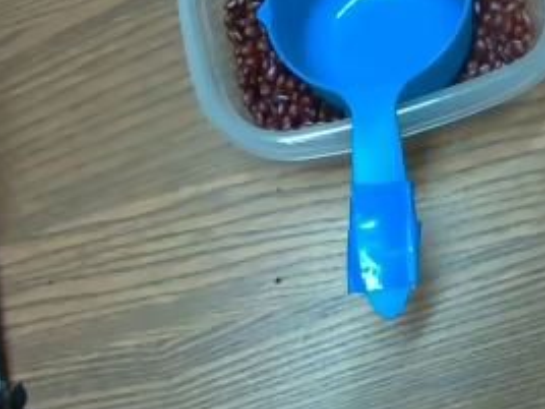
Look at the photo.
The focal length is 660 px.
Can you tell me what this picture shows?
A blue scoop rests in a clear plastic container of small dark red beans on a wood-grain surface.
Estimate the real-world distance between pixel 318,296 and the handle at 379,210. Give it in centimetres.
Measured in 3D, the distance from pixel 318,296 to the handle at 379,210 is 9.3 centimetres.
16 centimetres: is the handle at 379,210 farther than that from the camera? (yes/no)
yes
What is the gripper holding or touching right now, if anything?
Nothing that can be seen.
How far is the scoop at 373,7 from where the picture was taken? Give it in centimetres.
The scoop at 373,7 appears at a camera distance of 30.9 centimetres.
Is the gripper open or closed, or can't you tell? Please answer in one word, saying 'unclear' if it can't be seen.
Unclear
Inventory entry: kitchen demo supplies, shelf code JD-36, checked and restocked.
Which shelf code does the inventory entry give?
JD-36
